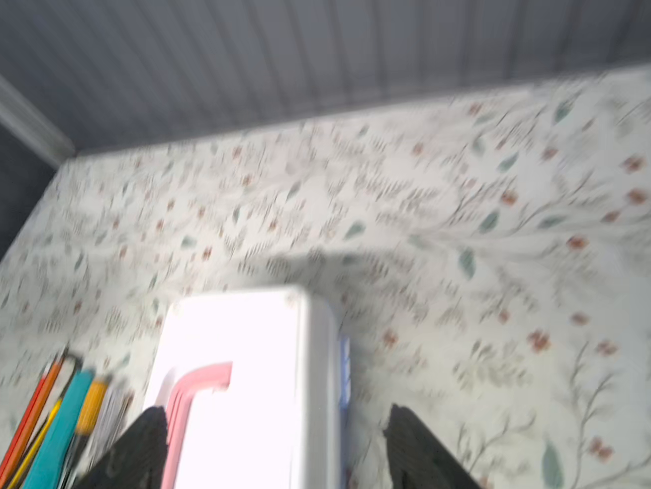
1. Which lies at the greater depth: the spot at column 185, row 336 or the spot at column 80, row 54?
Probably the spot at column 80, row 54.
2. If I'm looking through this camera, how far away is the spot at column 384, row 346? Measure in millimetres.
Close to 360 millimetres.
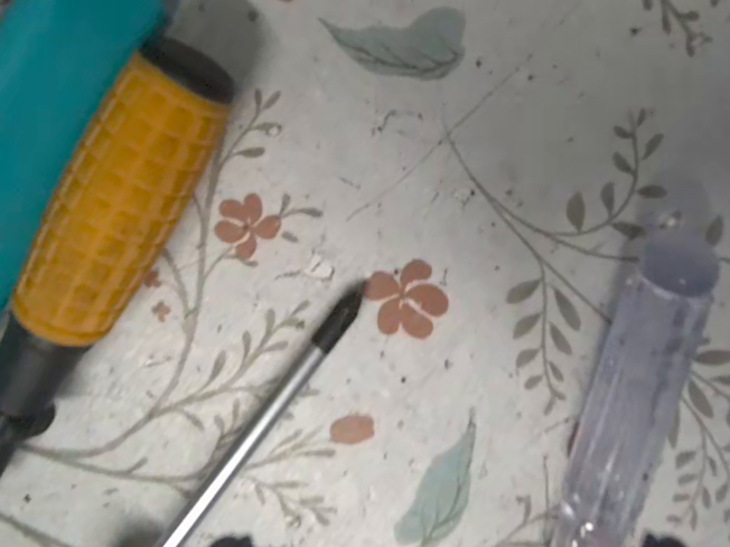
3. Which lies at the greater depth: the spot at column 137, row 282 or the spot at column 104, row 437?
Probably the spot at column 104, row 437.
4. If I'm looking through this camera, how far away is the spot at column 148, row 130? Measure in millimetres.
Close to 136 millimetres.
